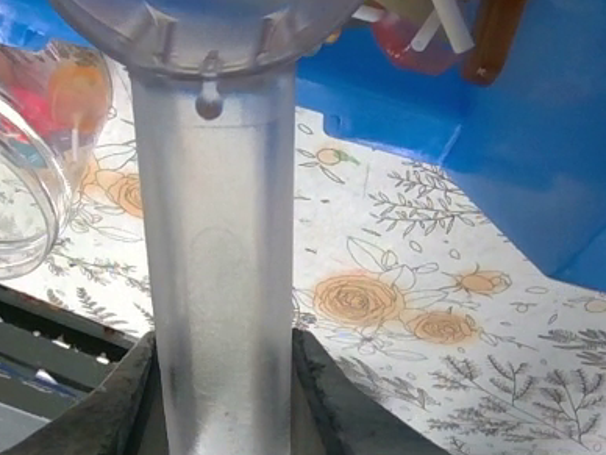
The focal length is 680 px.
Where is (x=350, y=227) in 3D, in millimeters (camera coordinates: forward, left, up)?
(273, -18, 0)

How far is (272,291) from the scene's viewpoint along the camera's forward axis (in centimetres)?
11.6

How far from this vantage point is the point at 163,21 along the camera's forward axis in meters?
0.091

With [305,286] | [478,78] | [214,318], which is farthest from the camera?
[305,286]

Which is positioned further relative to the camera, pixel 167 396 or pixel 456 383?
pixel 456 383

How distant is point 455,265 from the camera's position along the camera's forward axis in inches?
11.06

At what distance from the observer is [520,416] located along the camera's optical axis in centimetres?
37.0

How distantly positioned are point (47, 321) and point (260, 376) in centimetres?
30.4

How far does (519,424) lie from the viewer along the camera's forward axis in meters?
0.378

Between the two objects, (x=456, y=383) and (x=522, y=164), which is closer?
(x=522, y=164)

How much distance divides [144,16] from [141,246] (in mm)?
221

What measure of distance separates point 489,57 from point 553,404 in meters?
0.266

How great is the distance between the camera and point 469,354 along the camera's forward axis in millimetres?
330

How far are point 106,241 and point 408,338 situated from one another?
150mm

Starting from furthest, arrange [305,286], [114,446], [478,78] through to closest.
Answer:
[305,286] → [478,78] → [114,446]

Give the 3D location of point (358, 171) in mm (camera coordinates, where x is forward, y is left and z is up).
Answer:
(248, -19, 20)

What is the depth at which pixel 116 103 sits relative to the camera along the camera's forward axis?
0.239 m

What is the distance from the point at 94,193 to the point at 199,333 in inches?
7.05

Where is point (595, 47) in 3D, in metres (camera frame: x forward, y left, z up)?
(0.107, -0.043, 0.027)

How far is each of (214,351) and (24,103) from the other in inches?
5.52

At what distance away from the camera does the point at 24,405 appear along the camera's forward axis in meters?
0.459

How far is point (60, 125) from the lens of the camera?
229mm

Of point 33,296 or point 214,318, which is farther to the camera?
point 33,296
